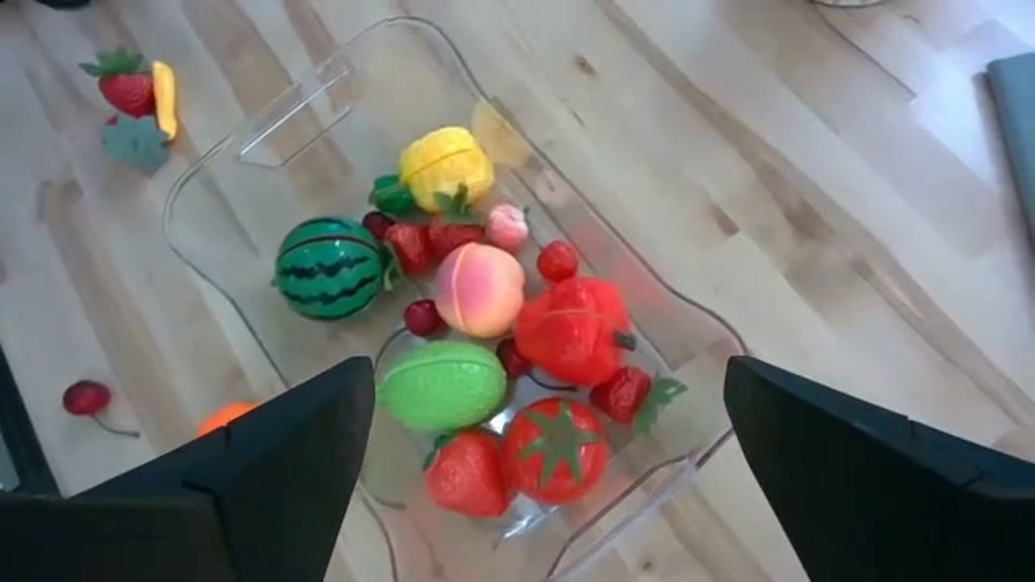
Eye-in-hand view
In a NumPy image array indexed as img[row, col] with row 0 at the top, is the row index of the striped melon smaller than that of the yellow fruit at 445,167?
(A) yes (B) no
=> B
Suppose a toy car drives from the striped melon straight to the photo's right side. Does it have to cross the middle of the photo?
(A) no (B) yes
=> B
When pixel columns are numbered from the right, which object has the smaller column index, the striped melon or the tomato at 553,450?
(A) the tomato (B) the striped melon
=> A
